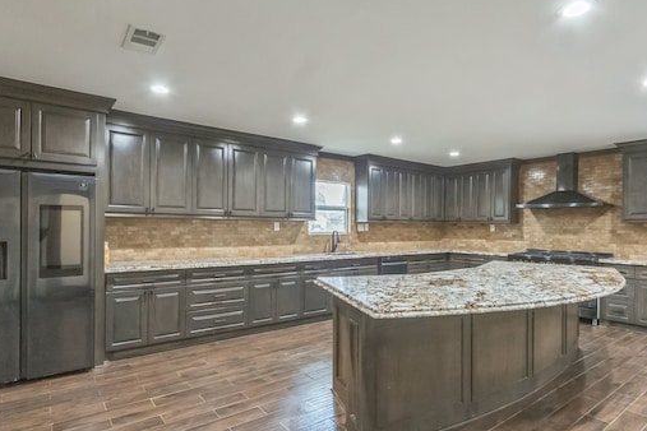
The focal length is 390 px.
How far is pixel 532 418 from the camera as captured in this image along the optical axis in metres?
2.52

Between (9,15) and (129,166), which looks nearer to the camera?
(9,15)

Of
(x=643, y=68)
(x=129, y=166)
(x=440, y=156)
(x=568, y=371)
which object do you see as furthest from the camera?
(x=440, y=156)

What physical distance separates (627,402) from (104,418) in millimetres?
3762

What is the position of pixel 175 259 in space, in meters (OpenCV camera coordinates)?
(-1.77, 0.54, 4.73)

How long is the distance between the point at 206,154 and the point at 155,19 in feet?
8.05

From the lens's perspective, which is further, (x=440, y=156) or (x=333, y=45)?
(x=440, y=156)

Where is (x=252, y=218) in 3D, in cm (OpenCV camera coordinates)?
(-91, 5, 506)

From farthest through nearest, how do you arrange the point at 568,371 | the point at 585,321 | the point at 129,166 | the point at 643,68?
the point at 585,321, the point at 129,166, the point at 568,371, the point at 643,68

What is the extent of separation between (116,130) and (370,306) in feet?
11.2

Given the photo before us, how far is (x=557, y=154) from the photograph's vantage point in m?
5.92

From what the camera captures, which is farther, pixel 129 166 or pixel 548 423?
pixel 129 166

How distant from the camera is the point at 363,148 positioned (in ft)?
19.0

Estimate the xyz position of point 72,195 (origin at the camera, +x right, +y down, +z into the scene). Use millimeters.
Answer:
(-2204, -166, 3531)

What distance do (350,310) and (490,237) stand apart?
17.8ft

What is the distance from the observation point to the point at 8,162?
3.33 metres

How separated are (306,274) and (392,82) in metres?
2.79

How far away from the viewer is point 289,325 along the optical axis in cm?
498

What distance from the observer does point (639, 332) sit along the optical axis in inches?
181

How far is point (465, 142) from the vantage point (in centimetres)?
526

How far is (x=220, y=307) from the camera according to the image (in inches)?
174

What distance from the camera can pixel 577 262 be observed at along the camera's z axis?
5.28 metres

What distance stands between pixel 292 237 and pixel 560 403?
390 cm
